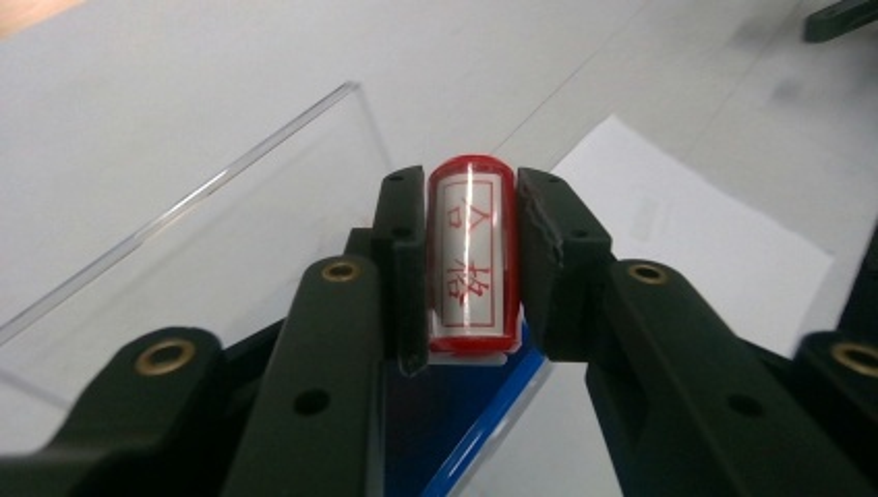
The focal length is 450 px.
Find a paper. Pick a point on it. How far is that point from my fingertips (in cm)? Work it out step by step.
Where the fingertips would meet: at (459, 229), depth ≈ 10.8 cm
Paper: at (676, 222), depth ≈ 25.2 cm
Forward = object depth - fingertip depth = 25.2 - 10.8 = 14.4 cm
Right of the fingertips ≈ 12.9 cm
Down from the fingertips ≈ -1.0 cm
Distance = √(forward² + right² + down²) = √(14.4² + 12.9² + (-1.0)²) = 19.4 cm
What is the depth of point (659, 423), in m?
0.060
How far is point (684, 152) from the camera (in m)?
0.280
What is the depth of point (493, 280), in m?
0.103
